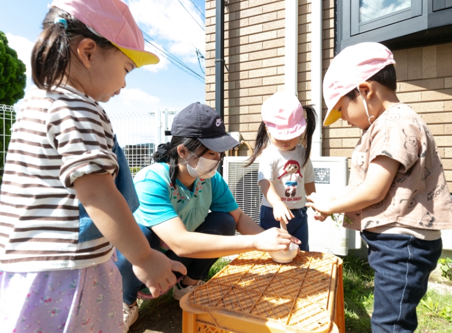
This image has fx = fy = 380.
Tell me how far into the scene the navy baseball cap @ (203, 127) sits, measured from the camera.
Roughly 1247 millimeters.

